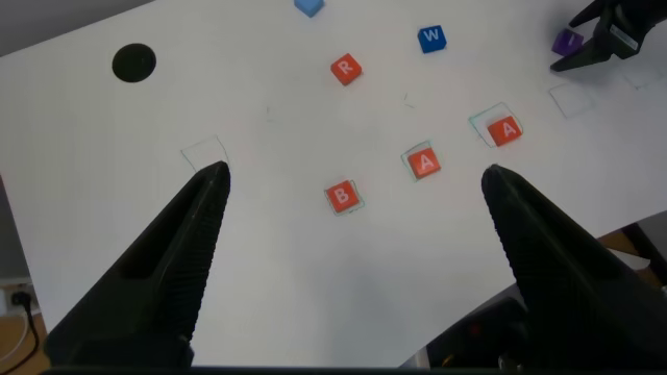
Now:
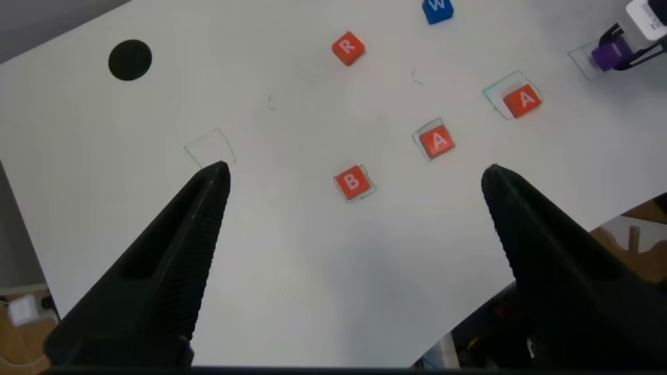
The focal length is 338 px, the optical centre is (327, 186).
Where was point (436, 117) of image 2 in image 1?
[424, 140]
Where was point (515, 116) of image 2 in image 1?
[497, 144]
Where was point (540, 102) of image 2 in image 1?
[520, 133]
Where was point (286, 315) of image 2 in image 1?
[269, 321]
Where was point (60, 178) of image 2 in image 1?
[54, 173]
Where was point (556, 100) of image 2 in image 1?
[535, 132]
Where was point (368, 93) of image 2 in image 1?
[362, 112]
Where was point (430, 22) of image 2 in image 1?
[424, 51]
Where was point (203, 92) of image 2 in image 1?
[204, 99]
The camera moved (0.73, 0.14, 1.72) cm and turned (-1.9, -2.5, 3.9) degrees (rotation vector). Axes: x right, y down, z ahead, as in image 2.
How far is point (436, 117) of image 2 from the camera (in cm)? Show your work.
Same point in image 1: (424, 140)
Lens distortion: small
Without the rotation = (424, 140) rotated by (1.9, 2.5, -3.9) degrees = (437, 121)
Shift in y = 121 - 117 = 4 px, too small to triangulate
Estimated depth ≈ 41.6 cm
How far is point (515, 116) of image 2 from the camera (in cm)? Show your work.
Same point in image 1: (497, 144)
Lens distortion: small
Without the rotation = (497, 144) rotated by (1.9, 2.5, -3.9) degrees = (513, 119)
Shift in y = 119 - 116 = 3 px, too small to triangulate
Estimated depth ≈ 41.2 cm
